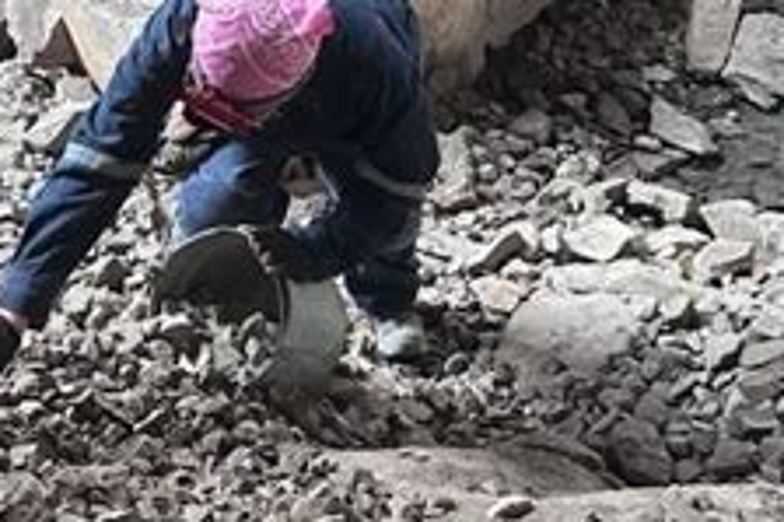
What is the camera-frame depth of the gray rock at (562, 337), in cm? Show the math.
Edges: (501, 335), (638, 338)
Actual size across the view ≈ 22.7 cm
Apparent size = √((638 - 501)² + (338 - 335)²) = 137 px
Focal length ≈ 2120 px
Depth = focal length · actual size / apparent size = 2120 · 22.7 / 137 = 351.3 cm
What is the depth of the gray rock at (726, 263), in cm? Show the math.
Edges: (689, 271), (754, 248)
Actual size across the view ≈ 12.3 cm
Apparent size = √((754 - 689)² + (271 - 248)²) = 69 px
Depth = focal length · actual size / apparent size = 2120 · 12.3 / 69 = 377.9 cm
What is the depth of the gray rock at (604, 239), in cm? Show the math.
Edges: (565, 250), (633, 229)
Actual size across the view ≈ 13.1 cm
Apparent size = √((633 - 565)² + (250 - 229)²) = 71 px
Depth = focal length · actual size / apparent size = 2120 · 13.1 / 71 = 391.2 cm
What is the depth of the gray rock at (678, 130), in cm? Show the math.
Edges: (648, 110), (717, 152)
Actual size across the view ≈ 16.8 cm
Apparent size = √((717 - 648)² + (152 - 110)²) = 81 px
Depth = focal length · actual size / apparent size = 2120 · 16.8 / 81 = 439.7 cm
